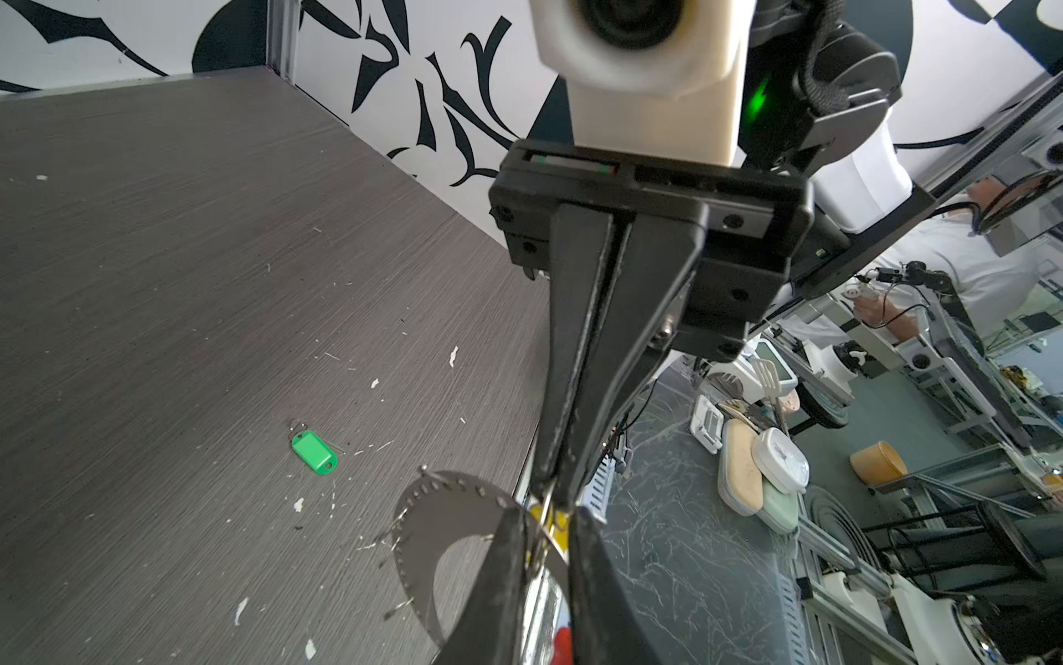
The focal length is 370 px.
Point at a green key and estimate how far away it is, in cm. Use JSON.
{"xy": [313, 453], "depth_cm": 36.8}
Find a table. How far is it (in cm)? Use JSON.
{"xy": [173, 259], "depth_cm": 40.8}
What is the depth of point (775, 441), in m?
0.665
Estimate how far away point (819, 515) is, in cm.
97.3
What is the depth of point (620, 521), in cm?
50.5
